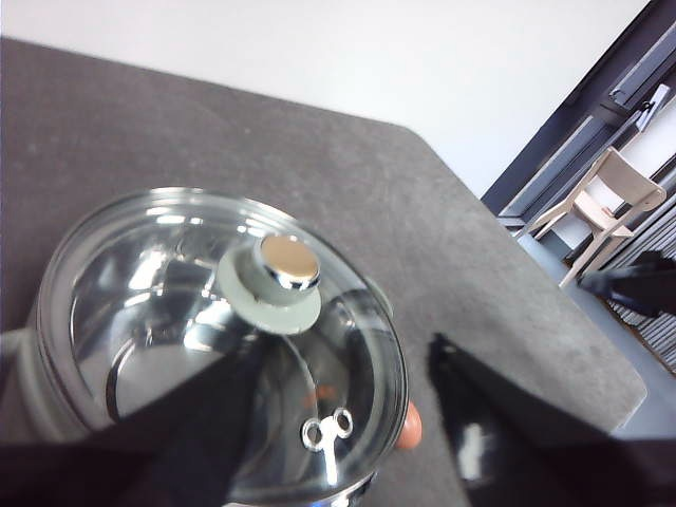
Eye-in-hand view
### How far off is the surface at column 50, row 26 from whoever took this picture? In mm, please. No need to be exact.
603

### Find the depth of the surface at column 194, row 278. In mm, please. No need to be exact.
378

### Is the surface at column 511, row 99 more remote from the camera than the surface at column 419, row 320?
Yep.

### I'd like the distance from the camera to the surface at column 180, row 95. In mm, please. No need to be exact.
722

### Estimate depth: the surface at column 160, row 267. In mm, please. No need to be exact.
356

